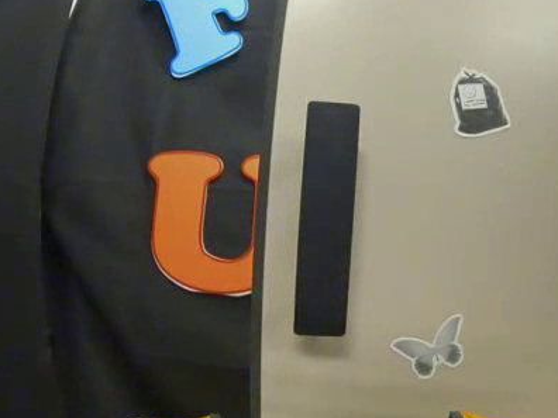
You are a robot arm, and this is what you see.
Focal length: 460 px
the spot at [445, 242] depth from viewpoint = 12 in
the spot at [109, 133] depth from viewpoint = 33 in
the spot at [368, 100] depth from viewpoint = 13 in
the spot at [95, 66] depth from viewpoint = 34 in
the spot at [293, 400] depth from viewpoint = 13 in
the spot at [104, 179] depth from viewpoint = 33 in
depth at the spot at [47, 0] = 30 in
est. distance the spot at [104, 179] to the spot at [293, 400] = 26 in
